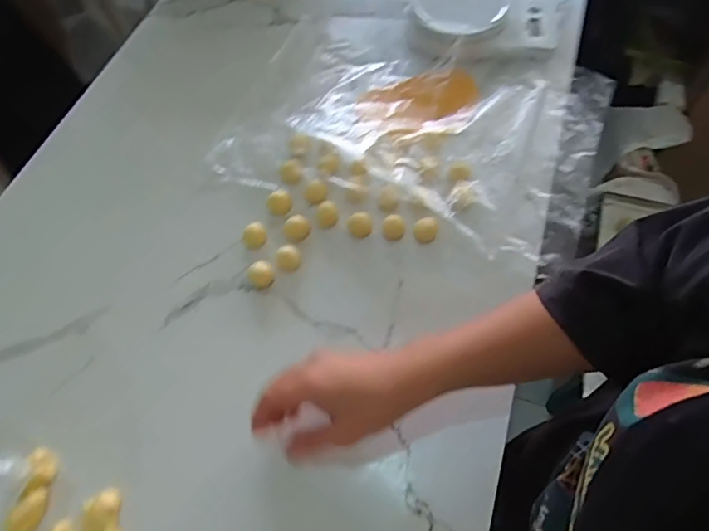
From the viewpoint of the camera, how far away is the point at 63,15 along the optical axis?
1.187 meters

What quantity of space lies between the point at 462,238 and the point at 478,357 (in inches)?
6.22

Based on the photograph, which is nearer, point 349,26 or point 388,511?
point 388,511

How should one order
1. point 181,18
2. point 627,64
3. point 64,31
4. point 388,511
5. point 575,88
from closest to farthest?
point 388,511, point 575,88, point 181,18, point 627,64, point 64,31

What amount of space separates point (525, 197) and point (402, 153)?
13.9 centimetres

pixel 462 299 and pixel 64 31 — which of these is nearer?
pixel 462 299

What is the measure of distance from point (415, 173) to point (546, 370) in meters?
0.244

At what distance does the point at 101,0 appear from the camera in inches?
46.63

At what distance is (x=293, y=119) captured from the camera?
57.9cm

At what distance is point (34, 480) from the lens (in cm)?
40.8

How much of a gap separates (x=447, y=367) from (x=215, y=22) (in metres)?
0.619

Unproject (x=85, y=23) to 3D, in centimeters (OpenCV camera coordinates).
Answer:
(-66.1, -59.6, 121.4)

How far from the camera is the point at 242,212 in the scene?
21.27 inches

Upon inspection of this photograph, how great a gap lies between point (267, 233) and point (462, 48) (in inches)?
13.22

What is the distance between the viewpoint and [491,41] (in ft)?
1.987

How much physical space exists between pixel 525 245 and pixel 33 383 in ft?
1.586

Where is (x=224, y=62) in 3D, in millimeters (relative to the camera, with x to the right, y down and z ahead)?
(-194, -304, 737)

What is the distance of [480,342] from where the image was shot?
0.369 metres

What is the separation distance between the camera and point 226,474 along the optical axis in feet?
1.581

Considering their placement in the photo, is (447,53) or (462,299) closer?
(462,299)

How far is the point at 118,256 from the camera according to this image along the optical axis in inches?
20.71

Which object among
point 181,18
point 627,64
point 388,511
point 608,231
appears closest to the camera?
point 388,511

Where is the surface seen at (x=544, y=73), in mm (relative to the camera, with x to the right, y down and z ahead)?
(236, -239, 613)
